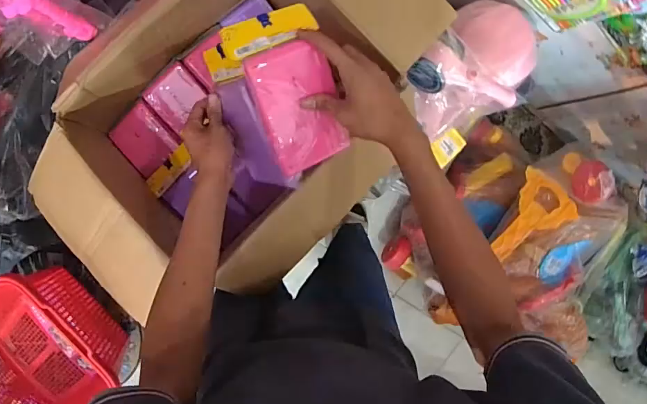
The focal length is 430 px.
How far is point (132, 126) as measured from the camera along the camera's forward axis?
2.513 ft

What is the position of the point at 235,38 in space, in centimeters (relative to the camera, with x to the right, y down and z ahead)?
(-10.8, -19.6, 48.3)

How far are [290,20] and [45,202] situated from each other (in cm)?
49.4

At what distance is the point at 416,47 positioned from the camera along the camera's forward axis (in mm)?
642

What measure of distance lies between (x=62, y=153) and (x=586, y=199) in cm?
121.6

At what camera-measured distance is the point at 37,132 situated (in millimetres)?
877

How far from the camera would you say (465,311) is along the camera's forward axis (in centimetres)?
45.5

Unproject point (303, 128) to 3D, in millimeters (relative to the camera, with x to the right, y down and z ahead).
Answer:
(-25, -92, 533)

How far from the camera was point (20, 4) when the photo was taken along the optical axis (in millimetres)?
413

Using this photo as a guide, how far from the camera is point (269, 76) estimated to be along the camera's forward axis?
49.0cm

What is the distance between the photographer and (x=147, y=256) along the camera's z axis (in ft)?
1.924

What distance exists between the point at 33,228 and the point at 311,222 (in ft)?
2.743

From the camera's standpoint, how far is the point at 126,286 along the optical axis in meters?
0.612

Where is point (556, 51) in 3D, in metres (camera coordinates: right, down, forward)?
(0.746, -0.459, 1.150)

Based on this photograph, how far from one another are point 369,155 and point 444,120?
0.295 metres

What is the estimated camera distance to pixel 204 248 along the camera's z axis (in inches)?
19.97

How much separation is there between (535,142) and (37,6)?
1750mm
